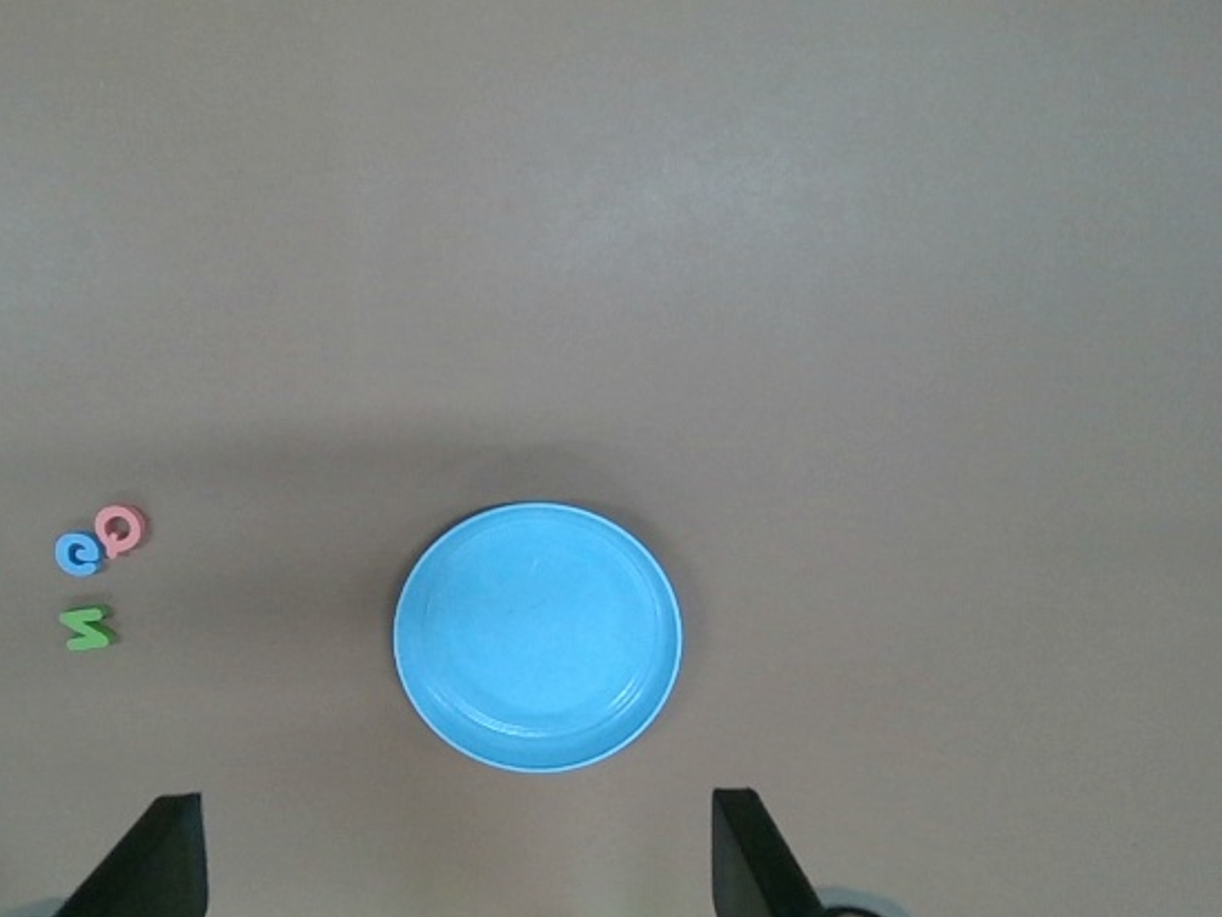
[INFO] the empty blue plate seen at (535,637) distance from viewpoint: 24in
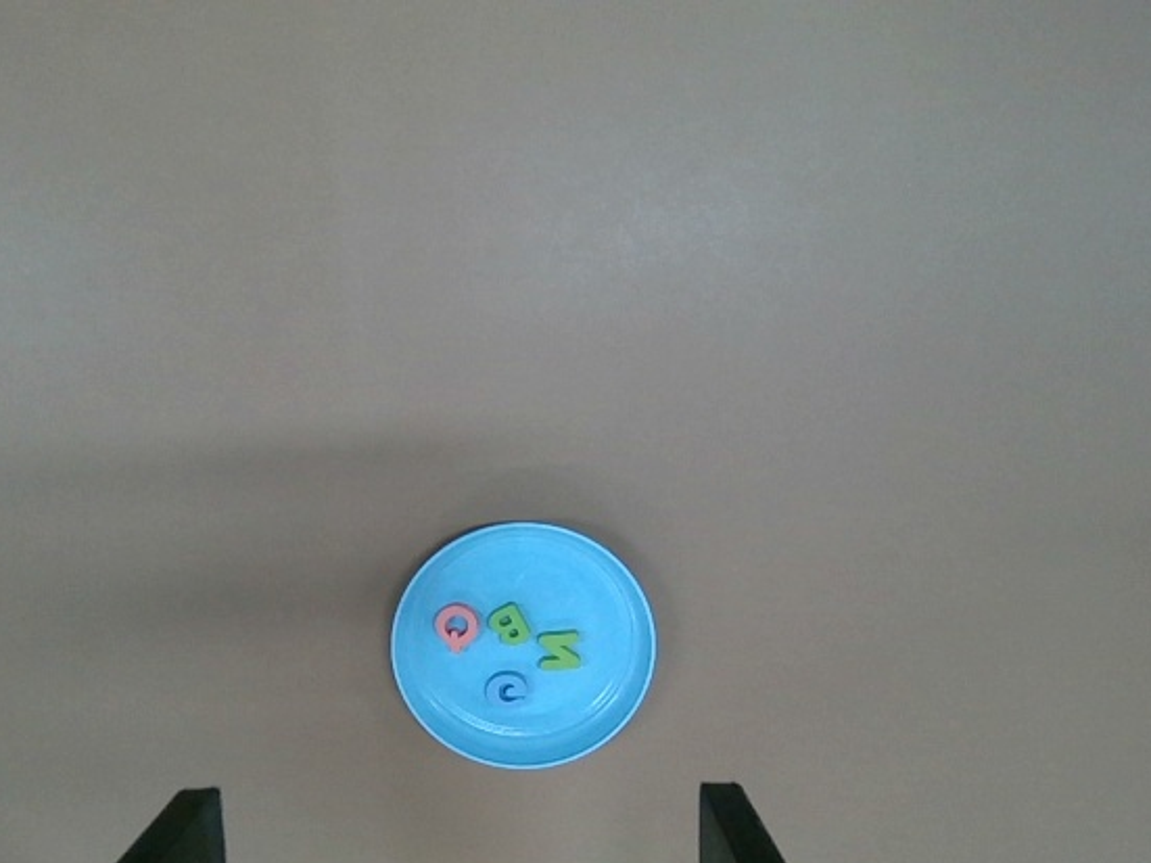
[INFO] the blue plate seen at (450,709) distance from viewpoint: 25in
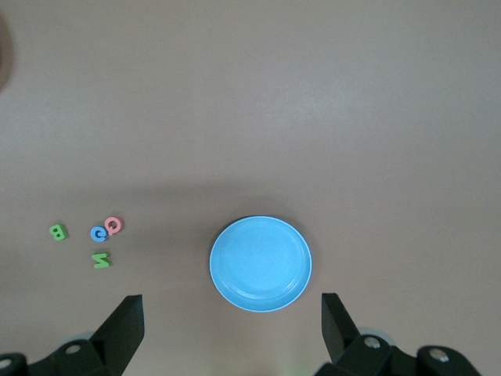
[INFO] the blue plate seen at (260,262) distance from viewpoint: 24in
